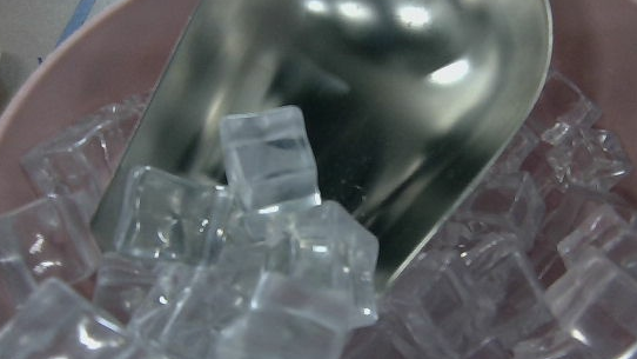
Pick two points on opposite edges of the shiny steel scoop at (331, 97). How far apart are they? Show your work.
True span: about 10.6 cm
Endpoints: (188, 26), (482, 172)
Apparent span = sqrt((482 - 188)^2 + (172 - 26)^2) = 328 px
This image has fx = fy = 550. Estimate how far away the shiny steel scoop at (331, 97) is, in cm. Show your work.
Depth = focal length * true span / apparent span = 550 * 10.6 / 328 = 17.8 cm
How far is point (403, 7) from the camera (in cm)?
18.1
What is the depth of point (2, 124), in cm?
15.6
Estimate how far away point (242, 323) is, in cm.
10.0
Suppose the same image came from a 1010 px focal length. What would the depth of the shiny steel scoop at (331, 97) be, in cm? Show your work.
Depth = focal length * true span / apparent span = 1010 * 10.6 / 328 = 32.6 cm
